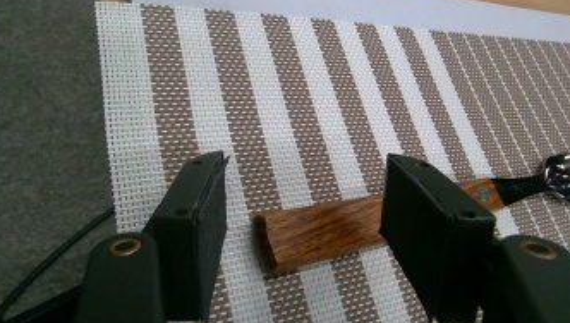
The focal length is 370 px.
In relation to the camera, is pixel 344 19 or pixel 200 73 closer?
pixel 200 73

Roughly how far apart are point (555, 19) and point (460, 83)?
0.126m

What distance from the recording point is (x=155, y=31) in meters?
0.127

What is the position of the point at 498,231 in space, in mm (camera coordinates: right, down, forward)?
(86, 28, 152)

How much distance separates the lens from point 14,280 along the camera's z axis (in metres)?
0.645

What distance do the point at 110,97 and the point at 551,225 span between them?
0.185 m

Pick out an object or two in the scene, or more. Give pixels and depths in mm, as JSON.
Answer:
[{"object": "fork", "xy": [335, 231], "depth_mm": 115}]

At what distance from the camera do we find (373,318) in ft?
0.382

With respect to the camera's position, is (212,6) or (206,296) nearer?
(206,296)

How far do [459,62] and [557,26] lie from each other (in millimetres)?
113

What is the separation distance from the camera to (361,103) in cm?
15.1

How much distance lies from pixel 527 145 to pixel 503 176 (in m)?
0.029

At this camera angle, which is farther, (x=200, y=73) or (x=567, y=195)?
(x=567, y=195)

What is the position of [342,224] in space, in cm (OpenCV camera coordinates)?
(1.7, 1.9, 11.4)

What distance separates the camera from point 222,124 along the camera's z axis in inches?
4.86

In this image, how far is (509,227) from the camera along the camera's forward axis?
6.11 inches

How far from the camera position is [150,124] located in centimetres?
11.4

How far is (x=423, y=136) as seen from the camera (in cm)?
15.6
